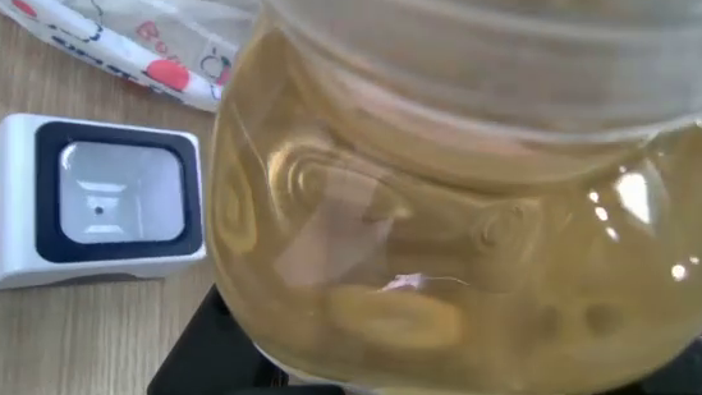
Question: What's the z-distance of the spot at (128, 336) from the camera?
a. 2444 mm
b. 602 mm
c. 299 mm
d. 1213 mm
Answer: c

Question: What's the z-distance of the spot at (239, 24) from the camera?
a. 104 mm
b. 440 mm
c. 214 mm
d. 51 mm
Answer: b

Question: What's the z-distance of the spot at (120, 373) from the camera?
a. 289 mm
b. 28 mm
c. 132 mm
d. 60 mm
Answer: a

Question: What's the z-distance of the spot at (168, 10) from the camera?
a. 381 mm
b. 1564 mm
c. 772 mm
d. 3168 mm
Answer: a

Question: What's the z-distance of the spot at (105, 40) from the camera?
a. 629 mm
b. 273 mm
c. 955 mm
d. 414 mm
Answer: b

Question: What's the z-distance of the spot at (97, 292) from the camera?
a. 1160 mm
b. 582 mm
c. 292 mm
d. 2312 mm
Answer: c

